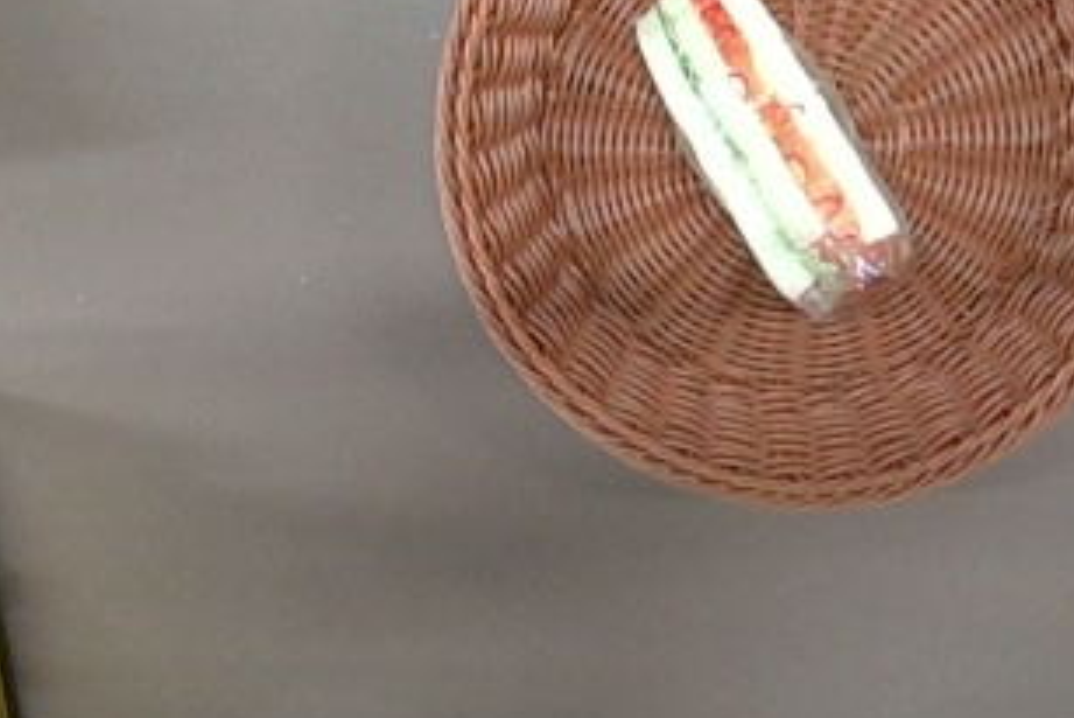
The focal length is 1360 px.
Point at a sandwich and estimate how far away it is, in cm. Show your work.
Location: (767, 131)
Endpoints: (701, 174), (828, 94)
Apparent size = sqrt((828 - 701)^2 + (174 - 94)^2) = 150 px
Real size: about 5.4 cm
Distance from the camera = focal length * real size / apparent size = 1360 * 5.4 / 150 = 49.0 cm
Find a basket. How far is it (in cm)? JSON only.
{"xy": [564, 285], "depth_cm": 58.3}
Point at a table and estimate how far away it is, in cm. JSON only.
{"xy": [250, 590], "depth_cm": 66.2}
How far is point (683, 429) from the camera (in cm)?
58.1
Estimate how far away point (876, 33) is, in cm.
54.0
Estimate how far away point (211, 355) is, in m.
0.63
